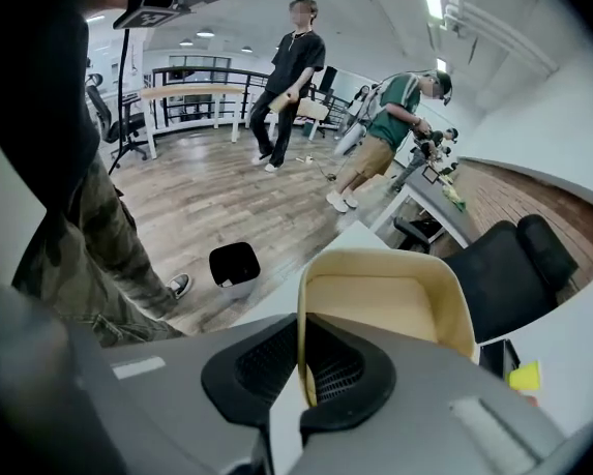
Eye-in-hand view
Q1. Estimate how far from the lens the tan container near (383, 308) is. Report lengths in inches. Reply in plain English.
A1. The distance from the camera to the tan container near (383, 308) is 6in.

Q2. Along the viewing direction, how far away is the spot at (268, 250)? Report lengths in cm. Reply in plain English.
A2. The z-distance from the camera to the spot at (268, 250) is 116cm.

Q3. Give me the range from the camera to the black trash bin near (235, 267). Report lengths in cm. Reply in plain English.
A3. Looking through the camera, the black trash bin near (235, 267) is about 95cm away.

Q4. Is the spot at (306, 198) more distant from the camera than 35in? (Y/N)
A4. Y

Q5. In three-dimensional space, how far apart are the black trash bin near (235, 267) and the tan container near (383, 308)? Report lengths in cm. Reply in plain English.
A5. Measured point to point, the black trash bin near (235, 267) and the tan container near (383, 308) are 95cm apart.

